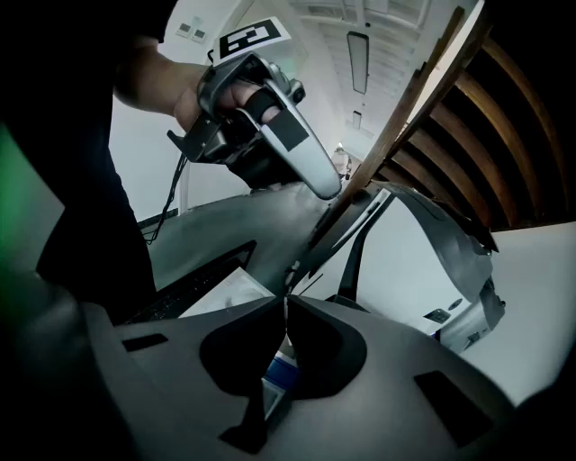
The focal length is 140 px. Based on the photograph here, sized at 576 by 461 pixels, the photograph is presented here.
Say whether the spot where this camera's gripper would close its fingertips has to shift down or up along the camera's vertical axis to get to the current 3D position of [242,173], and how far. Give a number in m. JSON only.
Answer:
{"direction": "up", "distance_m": 0.120}

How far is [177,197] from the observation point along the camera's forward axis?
1.09m

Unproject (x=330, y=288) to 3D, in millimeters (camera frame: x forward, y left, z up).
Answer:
(482, -170, -225)

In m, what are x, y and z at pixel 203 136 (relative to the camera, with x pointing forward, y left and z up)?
(0.102, 0.078, 0.089)

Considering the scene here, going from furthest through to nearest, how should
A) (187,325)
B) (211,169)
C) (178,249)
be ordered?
(211,169) → (178,249) → (187,325)

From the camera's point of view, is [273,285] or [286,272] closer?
[273,285]

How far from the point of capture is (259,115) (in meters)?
0.09

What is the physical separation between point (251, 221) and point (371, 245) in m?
1.39

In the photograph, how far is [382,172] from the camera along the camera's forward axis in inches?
48.23

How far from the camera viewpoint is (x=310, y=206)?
8.734 feet

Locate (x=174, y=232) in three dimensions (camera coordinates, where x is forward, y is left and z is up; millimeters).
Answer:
(1014, 1004, -26)

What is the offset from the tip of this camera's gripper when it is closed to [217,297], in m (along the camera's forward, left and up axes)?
(0.054, 0.086, -0.038)

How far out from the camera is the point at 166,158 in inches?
30.28

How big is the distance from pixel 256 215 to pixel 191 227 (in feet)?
2.61

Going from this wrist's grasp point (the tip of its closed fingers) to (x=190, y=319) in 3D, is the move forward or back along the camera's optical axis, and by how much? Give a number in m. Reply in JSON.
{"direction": "back", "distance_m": 0.052}

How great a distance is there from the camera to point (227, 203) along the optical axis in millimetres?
1675

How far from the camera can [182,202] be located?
1.16 metres

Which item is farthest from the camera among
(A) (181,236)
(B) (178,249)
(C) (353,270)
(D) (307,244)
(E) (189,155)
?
(D) (307,244)

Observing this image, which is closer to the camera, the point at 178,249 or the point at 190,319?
the point at 190,319

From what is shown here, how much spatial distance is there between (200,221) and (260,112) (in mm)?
1447

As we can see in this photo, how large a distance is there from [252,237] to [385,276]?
1282 mm

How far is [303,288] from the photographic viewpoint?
0.68m

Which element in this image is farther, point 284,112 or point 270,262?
point 270,262

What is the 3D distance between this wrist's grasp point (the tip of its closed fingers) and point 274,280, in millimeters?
1134

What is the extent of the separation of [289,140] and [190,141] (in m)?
0.10

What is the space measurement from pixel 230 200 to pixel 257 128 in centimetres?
183.4

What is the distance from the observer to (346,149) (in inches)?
148.11
